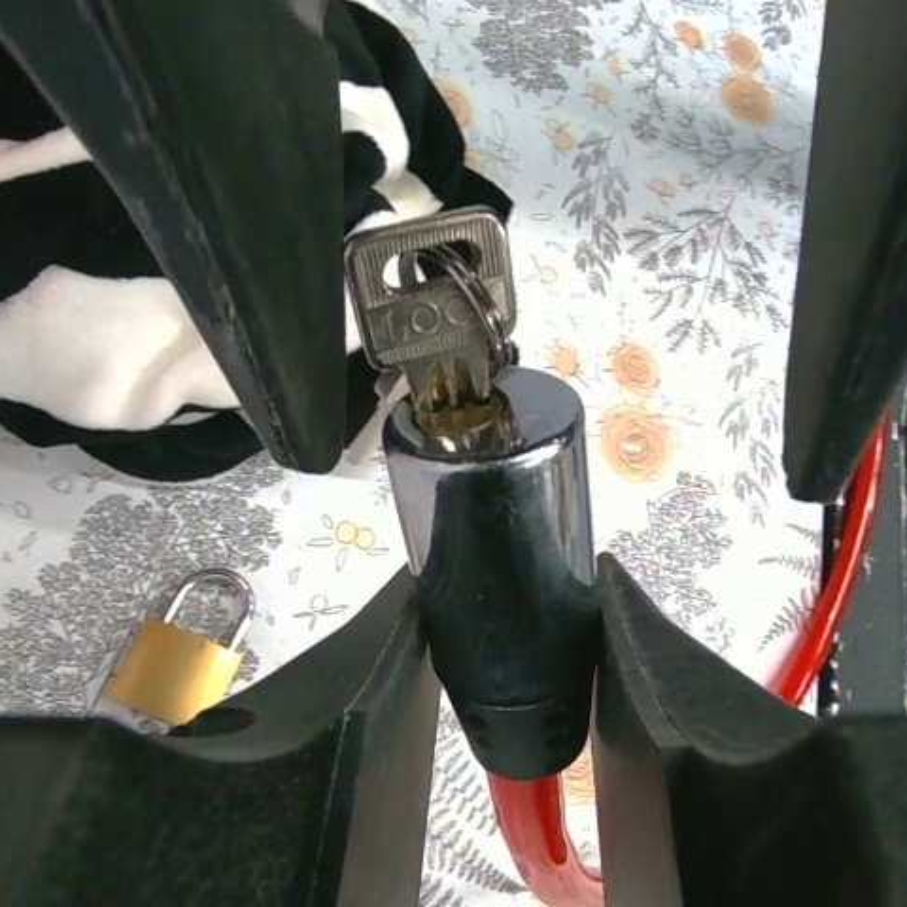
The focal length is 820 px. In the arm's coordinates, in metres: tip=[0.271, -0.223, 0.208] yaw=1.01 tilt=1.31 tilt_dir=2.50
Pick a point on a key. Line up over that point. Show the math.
Key: pixel (439, 320)
Spot straight below the gripper: (517, 564)
Offset right in the picture ≈ -0.027 m
Offset up in the picture ≈ 0.009 m
Picture right, in the arm's axes = (cos(yaw), sin(yaw)) = (cos(1.01), sin(1.01)) = (0.532, 0.847)
Picture up, in the arm's axes = (-sin(yaw), cos(yaw)) = (-0.847, 0.532)
Move = offset right × picture right + offset up × picture up = -0.027 × (0.532, 0.847) + 0.009 × (-0.847, 0.532) = (-0.022, -0.018) m
Goal = tip + move = (0.271, -0.223) + (-0.022, -0.018) = (0.249, -0.241) m
Length of the move = √((-0.022)² + (-0.018)²) = 0.028 m
Already lined up (within 0.02 m)? 0.028 ≥ 0.02, so no
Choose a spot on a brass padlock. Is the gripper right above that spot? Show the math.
Brass padlock: pixel (176, 666)
Spot straight below the gripper: (517, 564)
Offset right in the picture ≈ -0.074 m
Offset up in the picture ≈ 0.009 m, ignoring height (the point only appears below the landing spot because of the viewpoint)
Picture right, in the arm's axes = (cos(yaw), sin(yaw)) = (cos(1.01), sin(1.01)) = (0.532, 0.847)
Picture up, in the arm's axes = (-sin(yaw), cos(yaw)) = (-0.847, 0.532)
Move = offset right × picture right + offset up × picture up = -0.074 × (0.532, 0.847) + 0.009 × (-0.847, 0.532) = (-0.047, -0.058) m
Goal = tip + move = (0.271, -0.223) + (-0.047, -0.058) = (0.224, -0.281) m
Length of the move = √((-0.047)² + (-0.058)²) = 0.075 m
Lined up (within 0.02 m)? 0.075 ≥ 0.02, so no
